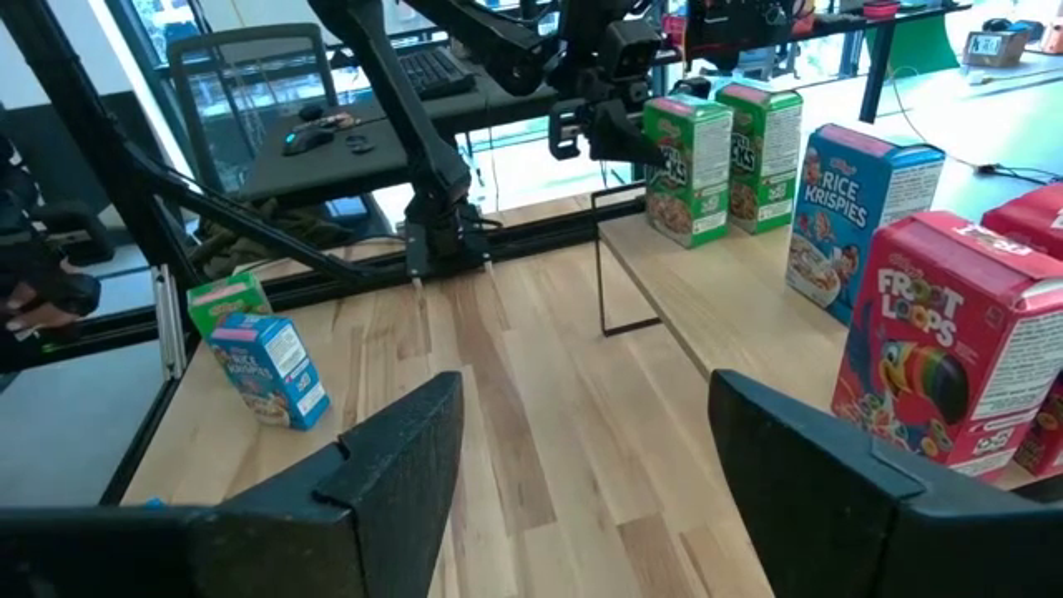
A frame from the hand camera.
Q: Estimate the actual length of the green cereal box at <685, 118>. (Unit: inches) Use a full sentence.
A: The span of the green cereal box at <685, 118> along its longest direction is 5.1 inches.
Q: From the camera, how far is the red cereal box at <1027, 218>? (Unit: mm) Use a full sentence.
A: The range from the camera to the red cereal box at <1027, 218> is 246 millimeters.
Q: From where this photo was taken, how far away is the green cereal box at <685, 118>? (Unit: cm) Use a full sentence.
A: The green cereal box at <685, 118> appears at a camera distance of 44.1 centimeters.
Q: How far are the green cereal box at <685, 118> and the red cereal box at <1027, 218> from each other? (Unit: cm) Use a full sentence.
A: The vector from the green cereal box at <685, 118> to the red cereal box at <1027, 218> has a length of 24.8 centimeters.
